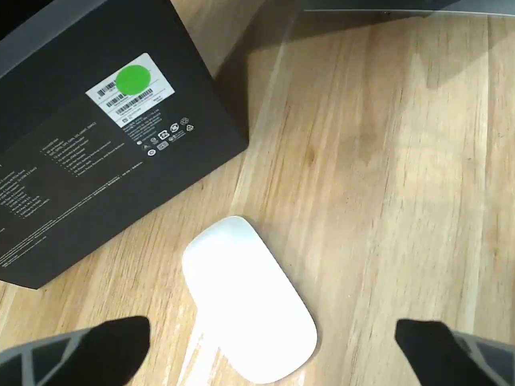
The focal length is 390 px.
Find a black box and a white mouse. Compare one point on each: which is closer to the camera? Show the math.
Black box: pixel (46, 105), depth: about 18.8 cm
White mouse: pixel (248, 303), depth: about 24.8 cm
Depths: 18.8 < 24.8
Answer: black box
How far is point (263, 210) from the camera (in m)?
0.278
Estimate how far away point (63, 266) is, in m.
0.295
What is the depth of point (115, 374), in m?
0.092
